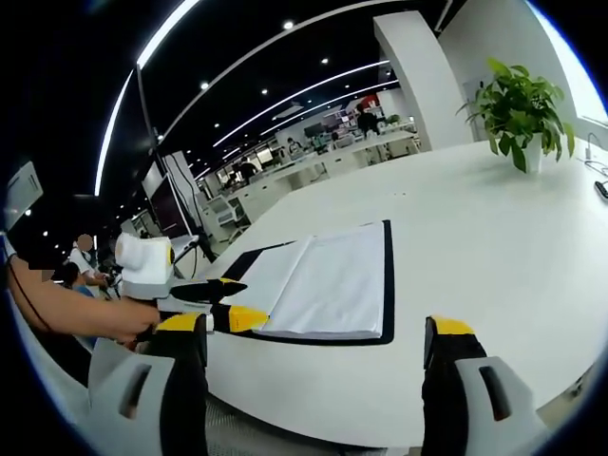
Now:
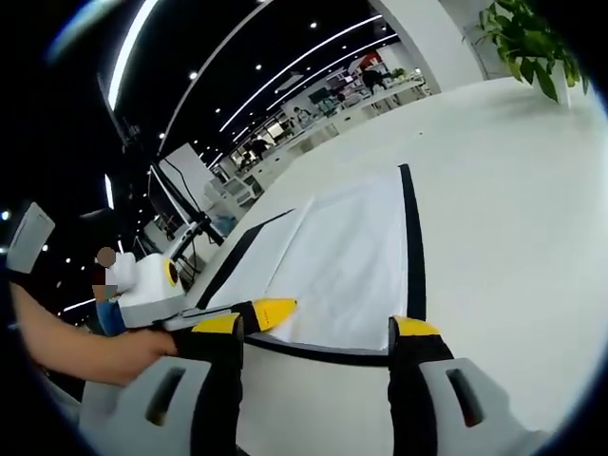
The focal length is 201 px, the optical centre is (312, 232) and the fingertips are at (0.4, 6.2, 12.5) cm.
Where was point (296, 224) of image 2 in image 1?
[298, 256]
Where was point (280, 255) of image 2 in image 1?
[285, 280]
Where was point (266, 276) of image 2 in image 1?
[274, 295]
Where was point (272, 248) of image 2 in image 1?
[274, 273]
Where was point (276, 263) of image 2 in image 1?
[282, 286]
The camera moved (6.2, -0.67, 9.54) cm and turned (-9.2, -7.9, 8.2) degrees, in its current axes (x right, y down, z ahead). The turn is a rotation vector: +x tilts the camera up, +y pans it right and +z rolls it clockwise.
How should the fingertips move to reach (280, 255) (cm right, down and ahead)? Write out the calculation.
In image 1: (285, 280)
Lens distortion: small
With the camera's turn undone = (285, 280) rotated by (9.2, 7.9, -8.2) degrees = (318, 248)
Shift in x = 318 − 280 = 38 px
Pixels from centre = 318 − 312 = 6 px
Depth = (focal length × move right − pixels from centre × move ahead) ÷ shift = (201 × 6.2 − 6 × 9.54) ÷ 38 = (1246.2 − 57.24) ÷ 38 = 1188.96 ÷ 38 = 31.3 cm
Right of the camera = (x − centre x) × depth ÷ focal length = (280 − 312) × 31.3 ÷ 201 = -5.0 cm
Down from the camera = (y − centre y) × depth ÷ focal length = (255 − 232) × 31.3 ÷ 201 = 3.6 cm
Offset = (right, down, depth) − fingertips = (-5.0, 3.6, 31.3) − (0.4, 6.2, 12.5) = (-5.4, -2.6, 18.8) cm
Would closing now pinch that exact spot? no
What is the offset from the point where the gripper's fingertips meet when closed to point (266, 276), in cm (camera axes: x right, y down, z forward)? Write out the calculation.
In image 1: (274, 295)
Lens distortion: small
With the camera's turn undone = (274, 295) rotated by (9.2, 7.9, -8.2) degrees = (310, 263)
Shift in x = 310 − 266 = 44 px
Pixels from centre = 310 − 312 = -2 px
Depth = (focal length × move right − pixels from centre × move ahead) ÷ shift = (201 × 6.2 − (-2) × 9.54) ÷ 44 = (1246.2 − (-19.08)) ÷ 44 = 1265.28 ÷ 44 = 28.8 cm
Right of the camera ≈ -6.8 cm
Down from the camera ≈ 6.6 cm
Offset = (right, down, depth) − fingertips = (-6.8, 6.6, 28.8) − (0.4, 6.2, 12.5) = (-7.2, 0.4, 16.3) cm
Would closing now pinch that exact spot? no
